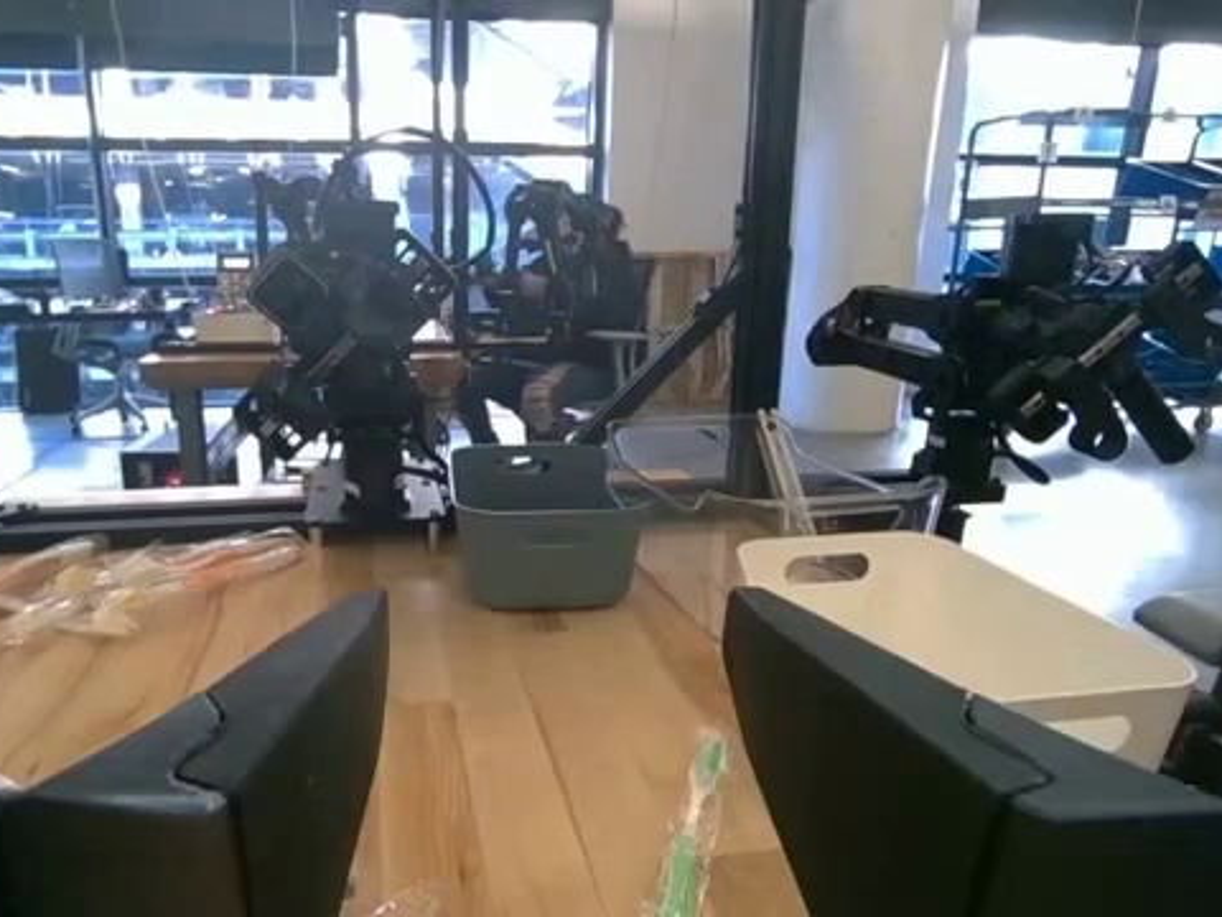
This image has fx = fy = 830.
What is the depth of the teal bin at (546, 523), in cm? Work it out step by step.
Actual size ~ 12.8 cm
Edges: (459, 527), (640, 527)
Size in pixels = 640 - 459 = 181 px
Depth = focal length * actual size / size in pixels = 830 * 12.8 / 181 = 58.7 cm
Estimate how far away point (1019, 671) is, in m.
0.44
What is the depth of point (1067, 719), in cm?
33.6
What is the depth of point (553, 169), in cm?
433.5
